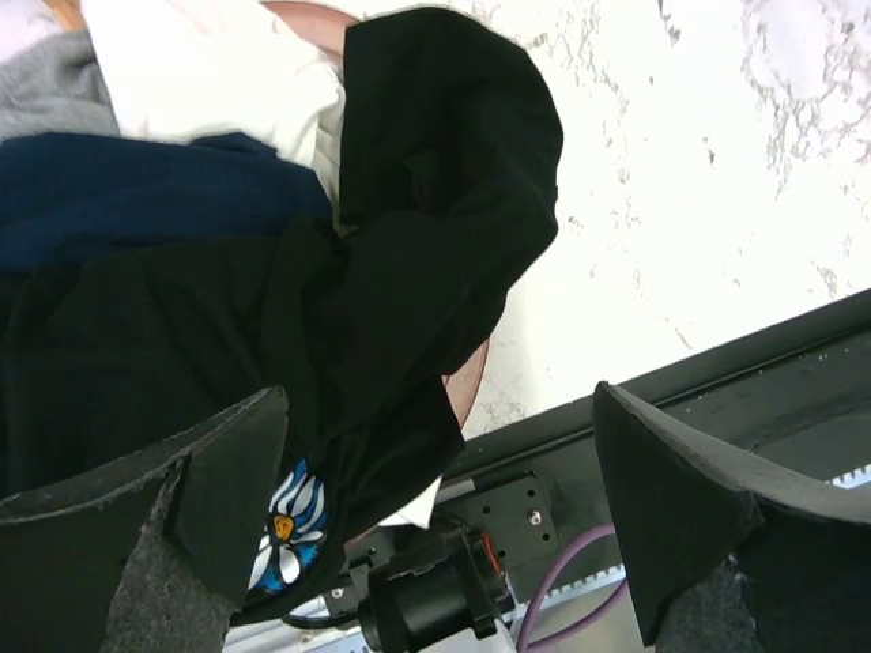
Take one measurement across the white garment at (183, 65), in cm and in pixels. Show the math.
Real size ~ 12.3 cm
Endpoints: (91, 36), (340, 115)
Size in pixels = sqrt((340 - 91)**2 + (115 - 36)**2) = 261 px
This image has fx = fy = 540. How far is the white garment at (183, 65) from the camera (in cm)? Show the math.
Depth = focal length * real size / size in pixels = 540 * 12.3 / 261 = 25.4 cm
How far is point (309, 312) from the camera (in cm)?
24.8
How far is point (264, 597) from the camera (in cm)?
28.9
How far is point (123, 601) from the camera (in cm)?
7.4
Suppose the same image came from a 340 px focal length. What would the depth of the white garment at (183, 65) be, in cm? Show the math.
Depth = focal length * real size / size in pixels = 340 * 12.3 / 261 = 16.0 cm
